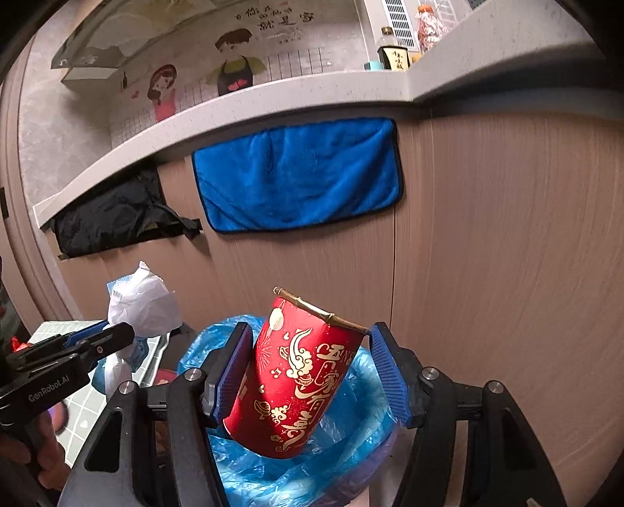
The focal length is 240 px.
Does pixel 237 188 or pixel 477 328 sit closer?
pixel 477 328

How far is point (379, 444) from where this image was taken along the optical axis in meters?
0.157

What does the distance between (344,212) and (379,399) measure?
285mm

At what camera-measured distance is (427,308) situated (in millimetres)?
386

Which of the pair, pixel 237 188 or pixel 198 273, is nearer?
pixel 237 188

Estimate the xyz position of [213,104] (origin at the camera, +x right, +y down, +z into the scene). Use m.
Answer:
(-0.159, -0.261, 0.304)

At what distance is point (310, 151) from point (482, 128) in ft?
0.841

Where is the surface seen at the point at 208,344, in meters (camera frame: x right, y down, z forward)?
(-0.133, 0.104, 0.280)

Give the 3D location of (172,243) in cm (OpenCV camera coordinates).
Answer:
(-30.6, -4.6, 46.9)

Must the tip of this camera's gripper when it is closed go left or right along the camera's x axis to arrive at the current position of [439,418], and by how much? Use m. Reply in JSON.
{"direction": "right", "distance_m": 0.035}

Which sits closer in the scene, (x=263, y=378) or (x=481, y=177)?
(x=263, y=378)

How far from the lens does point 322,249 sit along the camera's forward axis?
17.08 inches

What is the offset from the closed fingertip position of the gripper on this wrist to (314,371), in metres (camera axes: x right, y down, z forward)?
(0.000, 0.005, -0.041)

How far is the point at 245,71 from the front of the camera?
0.711 m

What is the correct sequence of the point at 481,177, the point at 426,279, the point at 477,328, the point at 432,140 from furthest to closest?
the point at 426,279
the point at 432,140
the point at 477,328
the point at 481,177

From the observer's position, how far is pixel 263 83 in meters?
0.735

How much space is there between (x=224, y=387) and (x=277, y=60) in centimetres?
104.7

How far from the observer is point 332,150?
0.341 metres

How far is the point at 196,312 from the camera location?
56.1 centimetres

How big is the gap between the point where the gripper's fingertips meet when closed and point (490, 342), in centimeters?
18.0

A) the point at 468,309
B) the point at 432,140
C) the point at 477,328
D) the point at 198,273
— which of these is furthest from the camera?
the point at 198,273

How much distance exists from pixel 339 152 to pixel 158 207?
14.74 inches

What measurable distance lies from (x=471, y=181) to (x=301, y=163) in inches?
9.92

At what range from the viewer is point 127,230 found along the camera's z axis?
0.454m

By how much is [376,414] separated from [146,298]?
8.69 inches

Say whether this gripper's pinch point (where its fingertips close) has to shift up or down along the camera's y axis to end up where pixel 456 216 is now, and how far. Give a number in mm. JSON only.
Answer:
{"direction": "up", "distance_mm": 95}

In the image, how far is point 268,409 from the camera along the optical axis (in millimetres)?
86
